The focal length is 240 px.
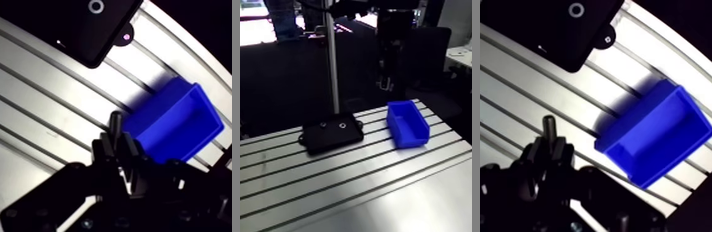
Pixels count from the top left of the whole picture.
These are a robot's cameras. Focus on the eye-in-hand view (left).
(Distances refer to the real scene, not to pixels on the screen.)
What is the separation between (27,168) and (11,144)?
0.184 ft

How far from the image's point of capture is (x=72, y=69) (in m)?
0.372

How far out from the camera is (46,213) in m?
0.093

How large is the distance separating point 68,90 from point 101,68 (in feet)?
0.217

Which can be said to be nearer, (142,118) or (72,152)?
(142,118)

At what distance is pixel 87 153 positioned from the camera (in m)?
0.435

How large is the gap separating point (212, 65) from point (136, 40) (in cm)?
15.3

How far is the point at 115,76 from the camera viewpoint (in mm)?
389

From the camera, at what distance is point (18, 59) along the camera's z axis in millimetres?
351

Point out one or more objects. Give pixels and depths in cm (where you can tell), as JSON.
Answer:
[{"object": "pale ring", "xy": [95, 6]}, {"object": "black tray", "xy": [59, 19], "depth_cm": 33.4}]

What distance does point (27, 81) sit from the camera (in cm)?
37.2

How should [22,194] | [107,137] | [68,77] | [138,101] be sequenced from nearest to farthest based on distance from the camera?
[107,137]
[68,77]
[138,101]
[22,194]

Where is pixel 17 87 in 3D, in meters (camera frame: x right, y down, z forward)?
(-0.162, -0.049, 0.368)

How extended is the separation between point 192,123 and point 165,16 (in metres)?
0.195

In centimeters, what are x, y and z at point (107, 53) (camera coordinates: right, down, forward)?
(-1.2, -9.5, 35.3)

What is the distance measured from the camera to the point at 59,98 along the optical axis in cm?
39.3

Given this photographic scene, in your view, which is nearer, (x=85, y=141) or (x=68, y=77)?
(x=68, y=77)

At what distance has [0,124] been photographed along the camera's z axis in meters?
0.391
